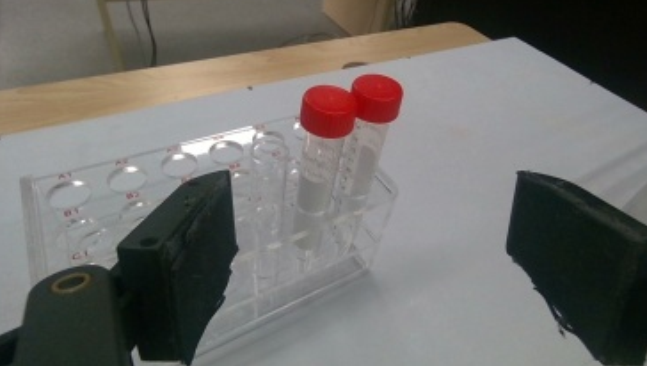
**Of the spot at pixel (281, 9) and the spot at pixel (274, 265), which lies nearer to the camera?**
the spot at pixel (274, 265)

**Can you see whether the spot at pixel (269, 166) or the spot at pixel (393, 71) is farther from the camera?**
the spot at pixel (393, 71)

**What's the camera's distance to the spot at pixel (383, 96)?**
15.0 centimetres

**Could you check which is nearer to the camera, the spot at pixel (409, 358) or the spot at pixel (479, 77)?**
the spot at pixel (409, 358)

